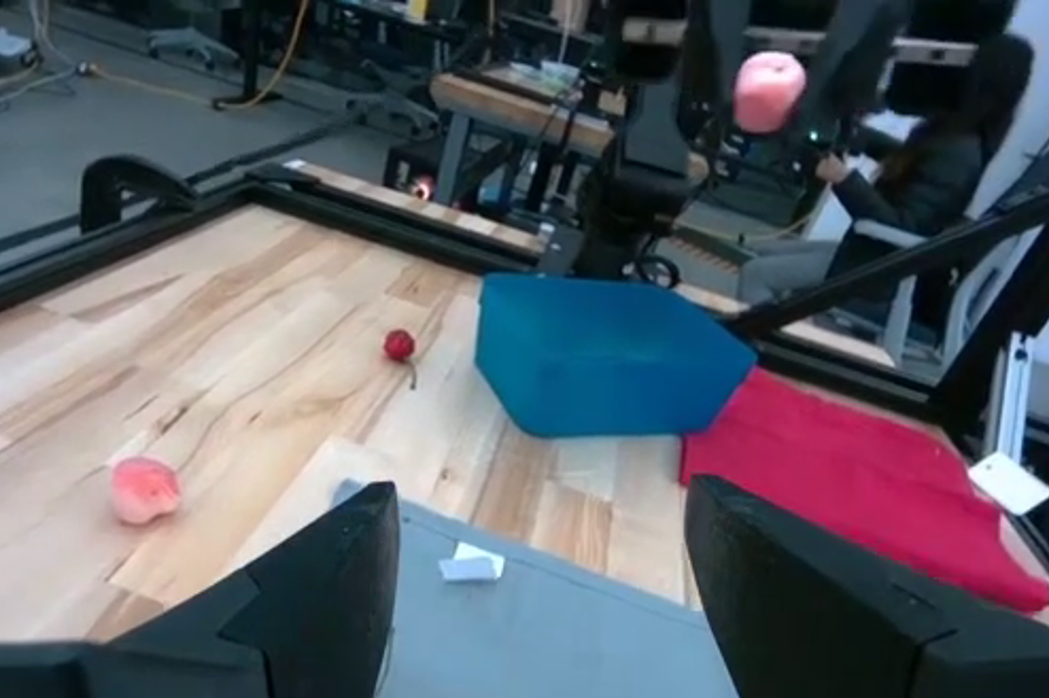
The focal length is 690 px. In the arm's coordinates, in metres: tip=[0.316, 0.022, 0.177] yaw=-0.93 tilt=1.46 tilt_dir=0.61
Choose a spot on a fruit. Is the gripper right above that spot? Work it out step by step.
Fruit: pixel (767, 94)
Going straight down, the gripper lands: below the picture
Offset right in the picture ≈ 0.100 m
Offset up in the picture ≈ 0.236 m
Picture right, in the arm's axes = (cos(yaw), sin(yaw)) = (cos(-0.93), sin(-0.93)) = (0.598, -0.802)
Picture up, in the arm's axes = (-sin(yaw), cos(yaw)) = (0.802, 0.598)
Move = offset right * picture right + offset up * picture up = 0.100 * (0.598, -0.802) + 0.236 * (0.802, 0.598) = (0.249, 0.061) m
New position = tip + move = (0.316, 0.022) + (0.249, 0.061) = (0.565, 0.083) m
Length of the move = sqrt(0.249^2 + 0.061^2) = 0.256 m
Lined up (within 0.02 m)? 0.256 >= 0.02, so no
